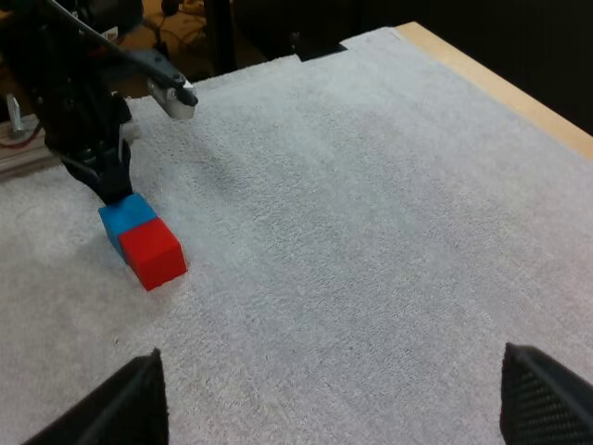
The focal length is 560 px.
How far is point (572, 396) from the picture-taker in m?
0.09

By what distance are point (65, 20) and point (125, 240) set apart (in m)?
0.18

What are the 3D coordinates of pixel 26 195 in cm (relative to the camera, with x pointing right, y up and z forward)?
(-28.1, 3.7, 57.8)

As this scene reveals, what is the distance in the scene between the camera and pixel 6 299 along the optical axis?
48.6cm

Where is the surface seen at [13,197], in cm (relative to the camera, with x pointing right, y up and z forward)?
(-29.2, 3.4, 57.4)

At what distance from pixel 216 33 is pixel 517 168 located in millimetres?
1360

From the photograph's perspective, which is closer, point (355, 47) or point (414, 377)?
point (414, 377)

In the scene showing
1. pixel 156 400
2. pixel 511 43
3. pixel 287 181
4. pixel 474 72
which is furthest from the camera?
pixel 511 43

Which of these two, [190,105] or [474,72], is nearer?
[190,105]

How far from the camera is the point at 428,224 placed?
0.56 m

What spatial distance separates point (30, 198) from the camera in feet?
1.89

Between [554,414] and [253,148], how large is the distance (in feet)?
1.87

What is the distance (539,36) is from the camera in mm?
992

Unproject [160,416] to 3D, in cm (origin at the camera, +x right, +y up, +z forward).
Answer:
(-2.6, -3.4, 10.3)

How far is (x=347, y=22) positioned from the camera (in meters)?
1.30

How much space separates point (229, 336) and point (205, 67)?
73.64 inches

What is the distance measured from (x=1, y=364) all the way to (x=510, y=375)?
44.1 cm

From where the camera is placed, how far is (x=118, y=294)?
19.33 inches

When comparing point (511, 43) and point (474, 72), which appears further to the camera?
point (511, 43)

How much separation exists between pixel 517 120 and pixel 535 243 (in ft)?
0.67

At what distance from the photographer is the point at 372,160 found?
0.62 metres

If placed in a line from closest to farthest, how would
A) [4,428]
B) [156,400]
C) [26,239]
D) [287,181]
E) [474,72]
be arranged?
[156,400], [4,428], [26,239], [287,181], [474,72]

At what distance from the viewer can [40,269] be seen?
51.0 centimetres
